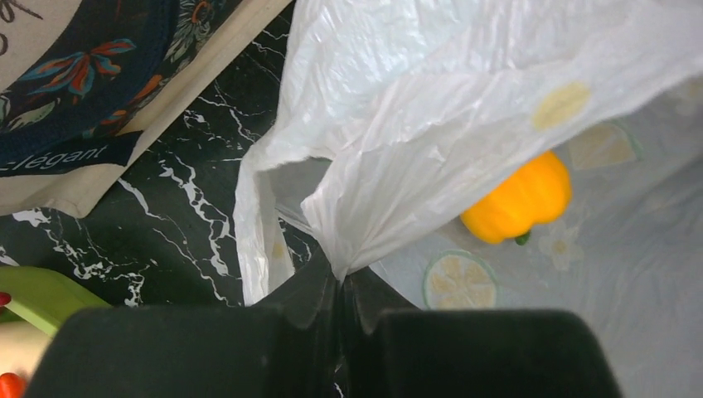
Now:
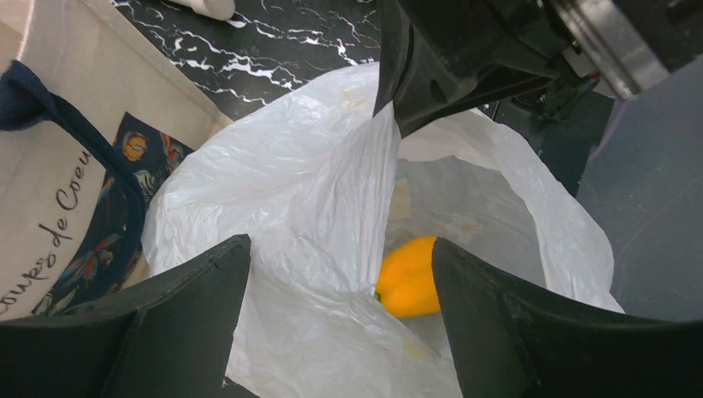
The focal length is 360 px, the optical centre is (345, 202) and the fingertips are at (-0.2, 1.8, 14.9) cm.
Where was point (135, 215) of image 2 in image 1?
[158, 23]
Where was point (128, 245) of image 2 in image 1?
[140, 63]
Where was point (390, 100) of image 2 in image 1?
out of view
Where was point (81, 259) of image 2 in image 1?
[63, 61]
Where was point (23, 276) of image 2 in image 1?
out of view
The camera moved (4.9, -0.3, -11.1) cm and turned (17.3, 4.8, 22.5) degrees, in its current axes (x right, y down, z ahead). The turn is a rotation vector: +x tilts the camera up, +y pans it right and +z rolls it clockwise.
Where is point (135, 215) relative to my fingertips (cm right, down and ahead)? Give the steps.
Same point in image 1: (158, 23)
Lens distortion: small
Corrected for the turn = (158, 23) rotated by (-17.3, -4.8, -22.5) degrees = (99, 222)
Shift in x = 99 - 135 = -36 px
Pixels from centre = 99 - 345 = -246 px
Depth = (focal length * move right - pixels from centre * move ahead) / shift = (360 * 4.9 - (-246) * (-11.1)) / (-36) = (1764 - 2730.6) / (-36) = -966.6 / (-36) = 26.9 cm
Right of the camera = (x - centre x) * depth / focal length = (135 - 345) * 26.9 / 360 = -15.7 cm
Down from the camera = (y - centre y) * depth / focal length = (215 - 202) * 26.9 / 360 = 1.0 cm
From the fingertips = (right, down, depth) - fingertips = (-15.7, 1.0, 26.9) - (-0.2, 1.8, 14.9) = (-15.5, -0.8, 12.0) cm
Between the fingers? no
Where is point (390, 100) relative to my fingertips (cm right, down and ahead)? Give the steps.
Same point in image 1: out of view, so can't triangulate
Depth by eye: about 13.9 cm
Right of the camera = (x - centre x) * depth / focal length = (390 - 345) * 13.9 / 360 = 1.7 cm
Down from the camera = (y - centre y) * depth / focal length = (100 - 202) * 13.9 / 360 = -3.9 cm
From the fingertips = (right, down, depth) - fingertips = (1.7, -3.9, 13.9) - (-0.2, 1.8, 14.9) = (1.9, -5.7, -1.0) cm
Between the fingers? no
